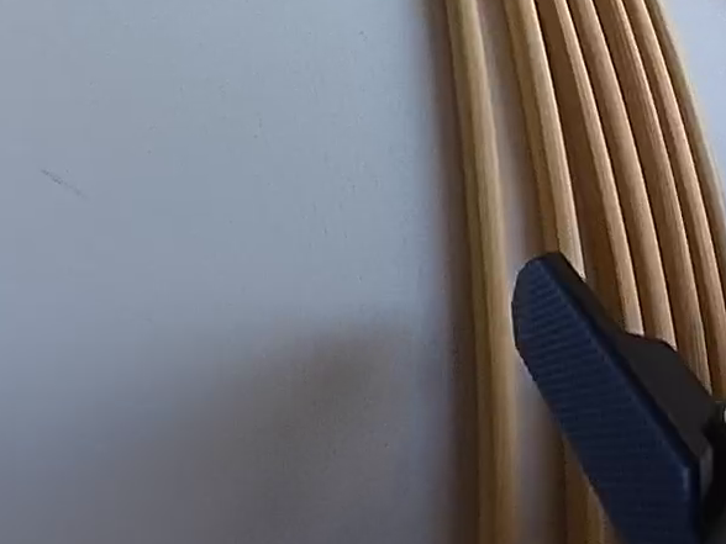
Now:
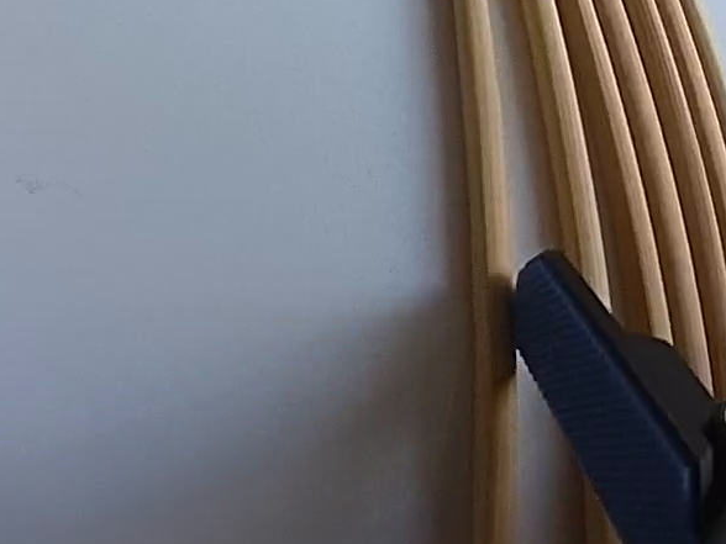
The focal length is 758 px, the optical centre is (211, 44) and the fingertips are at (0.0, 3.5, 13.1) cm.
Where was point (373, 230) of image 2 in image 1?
[371, 231]
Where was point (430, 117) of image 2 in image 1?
[426, 128]
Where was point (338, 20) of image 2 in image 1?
[341, 34]
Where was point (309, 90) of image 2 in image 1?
[315, 99]
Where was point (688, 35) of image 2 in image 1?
[660, 57]
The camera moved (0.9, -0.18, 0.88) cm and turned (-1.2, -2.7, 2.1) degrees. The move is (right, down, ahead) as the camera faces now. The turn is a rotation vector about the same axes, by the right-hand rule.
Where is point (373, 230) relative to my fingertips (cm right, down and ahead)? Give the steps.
Match in image 1: (371, 231)
Lens distortion: small
Without the rotation = (371, 231) rotated by (1.2, 2.7, -2.1) degrees = (414, 210)
Parallax in x = 414 − 373 = 41 px
Pixels from centre = 414 − 211 = 203 px
Depth = (focal length × move right − pixels from centre × move ahead) / parallax = (758 × 0.9 − 203 × 0.88) / 41 = (682.2 − 178.64) / 41 = 503.56 / 41 = 12.3 cm
Right of the camera = (x − centre x) × depth / focal length = (373 − 211) × 12.3 / 758 = 2.6 cm
Down from the camera = (y − centre y) × depth / focal length = (230 − 44) × 12.3 / 758 = 3.0 cm
Offset = (right, down, depth) − fingertips = (2.6, 3.0, 12.3) − (0.0, 3.5, 13.1) = (2.6, -0.5, -0.8) cm
Between the fingers? maybe
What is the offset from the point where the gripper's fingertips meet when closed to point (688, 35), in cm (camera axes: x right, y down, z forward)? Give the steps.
Match in image 1: (660, 57)
Lens distortion: too large to triangulate
Estimated depth ≈ 13.9 cm
Right of the camera ≈ 10.2 cm
Down from the camera ≈ -0.2 cm
Offset = (right, down, depth) − fingertips = (10.2, -0.2, 13.9) − (0.0, 3.5, 13.1) = (10.2, -3.7, 0.8) cm
Between the fingers? no
